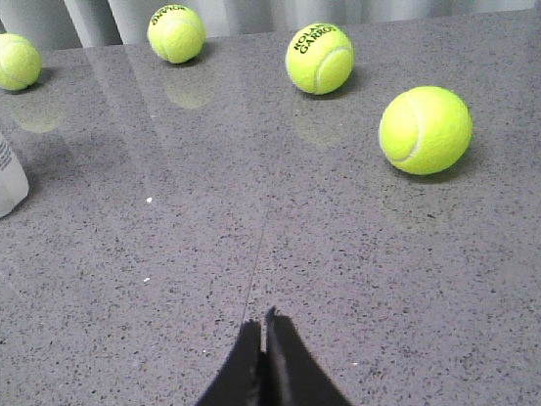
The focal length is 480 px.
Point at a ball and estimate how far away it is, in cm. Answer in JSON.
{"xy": [425, 129], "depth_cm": 34.9}
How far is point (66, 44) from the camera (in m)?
0.739
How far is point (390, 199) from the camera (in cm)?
37.4
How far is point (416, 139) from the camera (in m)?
0.353
